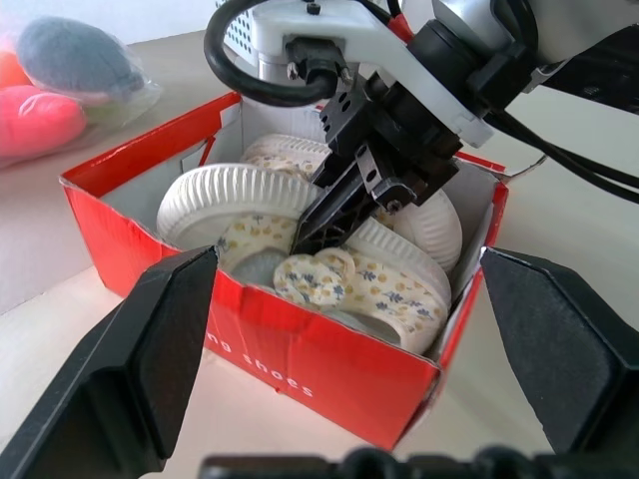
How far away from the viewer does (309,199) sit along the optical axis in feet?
0.707

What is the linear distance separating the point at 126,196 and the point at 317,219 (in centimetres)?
11.5

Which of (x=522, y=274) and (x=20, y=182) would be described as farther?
(x=20, y=182)

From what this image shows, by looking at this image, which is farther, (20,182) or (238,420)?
(20,182)

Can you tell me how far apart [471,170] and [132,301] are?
0.229 meters

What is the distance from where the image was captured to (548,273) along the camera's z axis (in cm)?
7.8

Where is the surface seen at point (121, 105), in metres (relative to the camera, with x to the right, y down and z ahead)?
(-0.185, -0.128, 0.366)

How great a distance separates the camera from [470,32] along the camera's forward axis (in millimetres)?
151

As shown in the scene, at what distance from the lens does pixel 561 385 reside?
70 millimetres

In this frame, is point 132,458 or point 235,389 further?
point 235,389

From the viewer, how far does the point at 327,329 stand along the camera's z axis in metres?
0.147

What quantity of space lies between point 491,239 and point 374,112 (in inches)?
3.47

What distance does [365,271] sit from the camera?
206 millimetres

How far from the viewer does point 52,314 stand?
0.765 feet

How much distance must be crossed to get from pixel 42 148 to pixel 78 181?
0.601ft

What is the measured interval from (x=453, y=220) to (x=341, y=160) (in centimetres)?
7.8

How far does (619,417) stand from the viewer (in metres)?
0.061

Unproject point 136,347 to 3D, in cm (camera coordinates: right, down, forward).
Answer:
(-2.9, 1.7, 6.2)

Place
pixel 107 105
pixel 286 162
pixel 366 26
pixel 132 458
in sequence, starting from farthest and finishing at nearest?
1. pixel 107 105
2. pixel 286 162
3. pixel 366 26
4. pixel 132 458

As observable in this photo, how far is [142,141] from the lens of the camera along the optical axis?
0.227 meters

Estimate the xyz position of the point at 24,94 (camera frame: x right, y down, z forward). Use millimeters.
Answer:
(-239, -120, 316)

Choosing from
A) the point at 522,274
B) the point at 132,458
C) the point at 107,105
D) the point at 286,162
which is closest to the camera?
the point at 132,458

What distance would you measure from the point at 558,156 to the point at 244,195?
0.510ft
